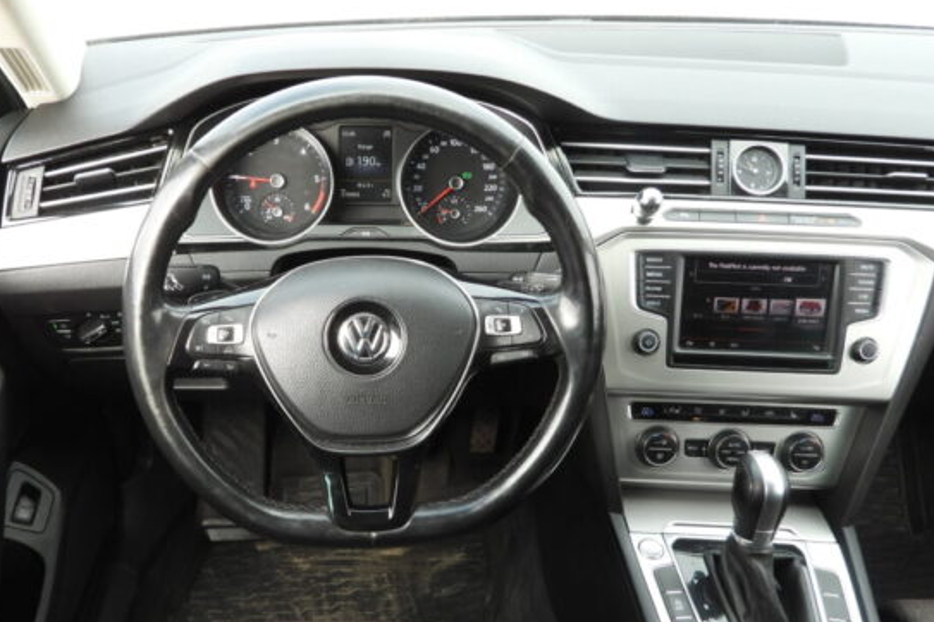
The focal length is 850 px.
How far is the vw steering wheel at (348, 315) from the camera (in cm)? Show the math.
Edges: (123, 309), (604, 309)
Physical size: about 38.6 cm
Size in the image = 604 - 123 = 481 px
Distance from the camera = focal length * physical size / size in the image = 850 * 38.6 / 481 = 68.2 cm
